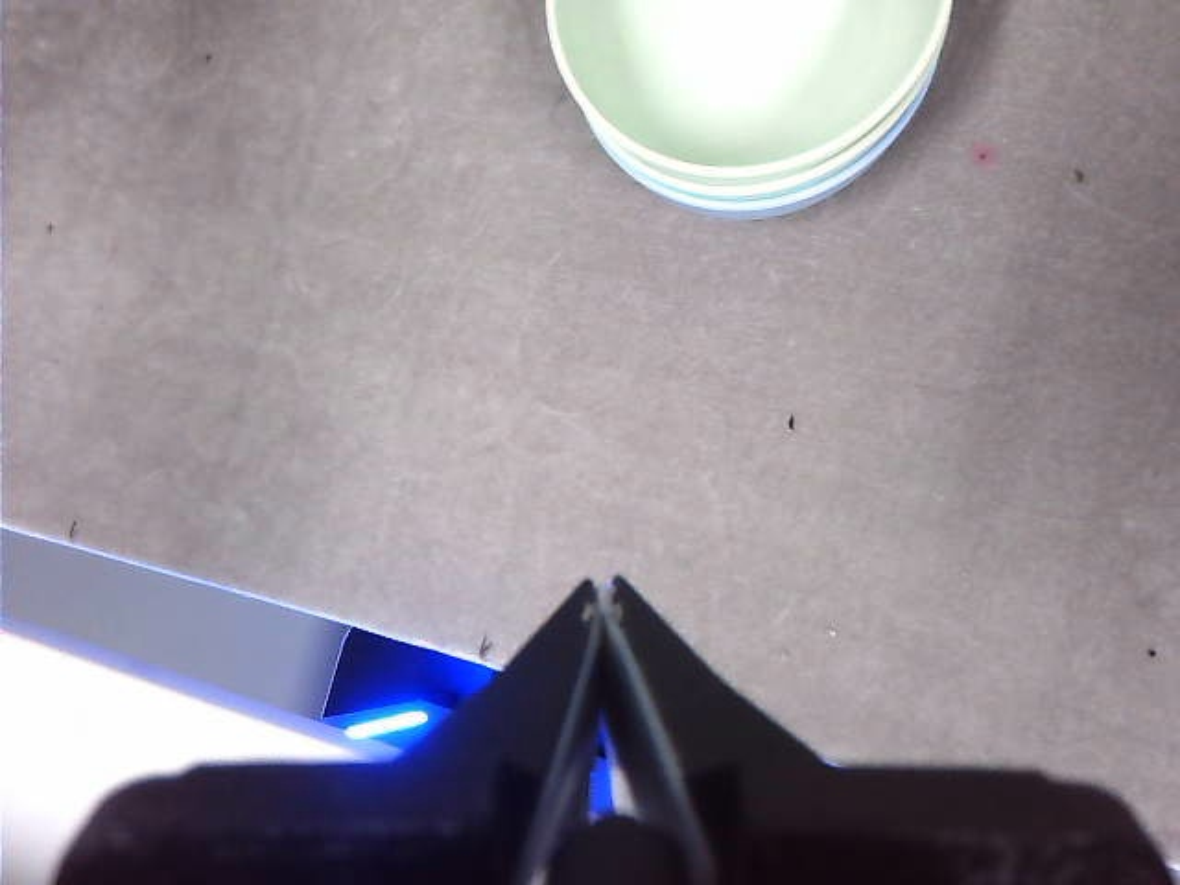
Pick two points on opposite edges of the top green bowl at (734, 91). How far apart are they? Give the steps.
Real span ≈ 11.5 cm
Edge pixels: (570, 90), (911, 90)
Apparent span = 911 - 570 = 341 px
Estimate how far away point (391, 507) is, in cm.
38.0
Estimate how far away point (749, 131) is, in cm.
35.9
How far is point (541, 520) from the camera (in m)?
0.365
